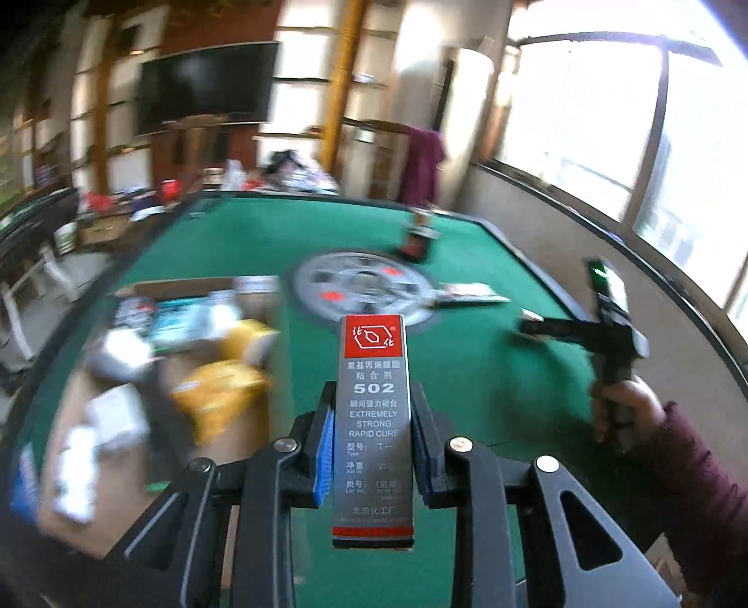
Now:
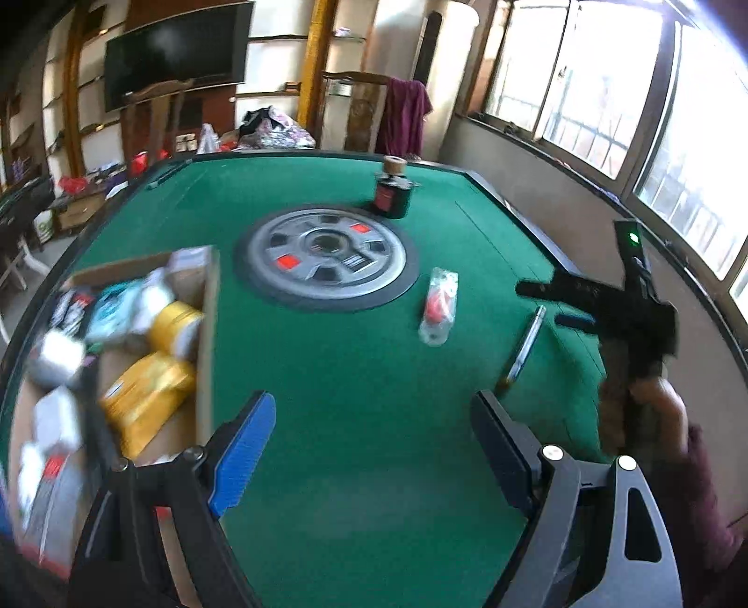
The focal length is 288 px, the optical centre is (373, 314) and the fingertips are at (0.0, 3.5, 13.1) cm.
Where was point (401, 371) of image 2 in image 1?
[435, 385]
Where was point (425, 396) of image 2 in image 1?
[457, 404]
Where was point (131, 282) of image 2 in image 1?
[194, 298]
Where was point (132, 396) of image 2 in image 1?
[204, 393]
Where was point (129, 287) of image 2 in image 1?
[193, 302]
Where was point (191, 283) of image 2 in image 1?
[259, 305]
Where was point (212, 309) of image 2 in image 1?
[286, 328]
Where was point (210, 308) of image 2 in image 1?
[284, 326]
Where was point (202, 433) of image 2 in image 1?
[279, 427]
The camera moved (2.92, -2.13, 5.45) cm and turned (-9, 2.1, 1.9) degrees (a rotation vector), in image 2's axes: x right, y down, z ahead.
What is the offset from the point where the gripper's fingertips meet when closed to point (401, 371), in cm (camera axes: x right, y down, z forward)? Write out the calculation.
Same point in image 1: (435, 385)
Lens distortion: too large to triangulate
Estimated depth ≈ 23.6 cm
Right of the camera = (x − centre x) × depth ÷ focal length = (401 − 373) × 23.6 ÷ 288 = 2.3 cm
Down from the camera = (y − centre y) × depth ÷ focal length = (371 − 314) × 23.6 ÷ 288 = 4.7 cm
From the fingertips = (right, down, depth) − fingertips = (2.3, 4.7, 23.6) − (0.0, 3.5, 13.1) = (2.3, 1.2, 10.5) cm
Between the fingers? no
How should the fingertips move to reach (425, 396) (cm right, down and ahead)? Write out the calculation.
Same point in image 1: (457, 404)
Lens distortion: too large to triangulate
Estimated depth ≈ 22.3 cm
Right of the camera ≈ 4.2 cm
Down from the camera ≈ 6.6 cm
From the fingertips = (right, down, depth) − fingertips = (4.2, 6.6, 22.3) − (0.0, 3.5, 13.1) = (4.2, 3.1, 9.2) cm
Between the fingers? no
